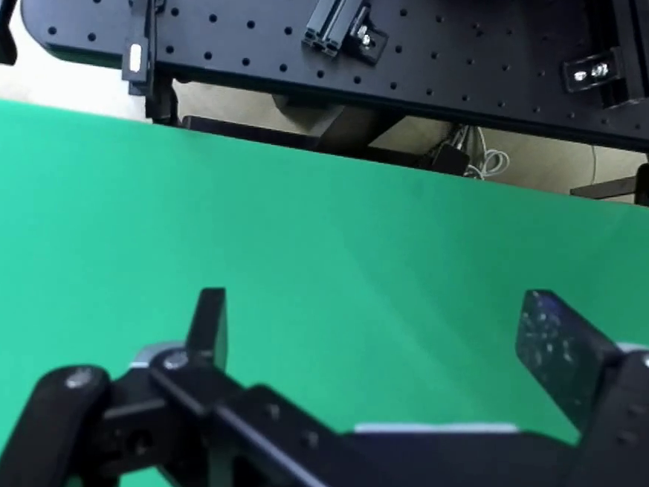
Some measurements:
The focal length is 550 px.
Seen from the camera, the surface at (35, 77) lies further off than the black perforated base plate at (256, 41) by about 0.710 metres.
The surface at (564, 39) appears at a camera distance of 0.474 metres.
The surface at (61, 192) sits 0.413 metres from the camera.
